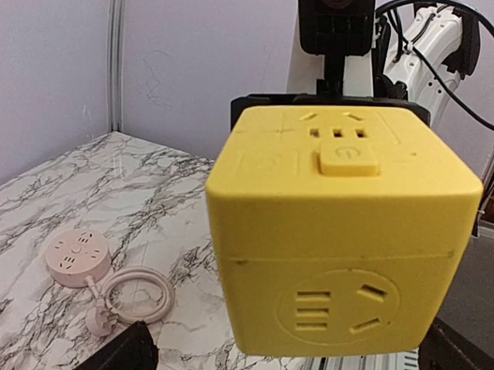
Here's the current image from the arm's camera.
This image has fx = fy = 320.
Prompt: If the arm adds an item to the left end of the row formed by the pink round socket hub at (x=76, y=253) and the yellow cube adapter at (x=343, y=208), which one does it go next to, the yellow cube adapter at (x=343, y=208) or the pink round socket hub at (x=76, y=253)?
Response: the pink round socket hub

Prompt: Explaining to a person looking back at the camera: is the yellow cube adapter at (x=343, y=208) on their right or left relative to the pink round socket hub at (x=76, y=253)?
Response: left

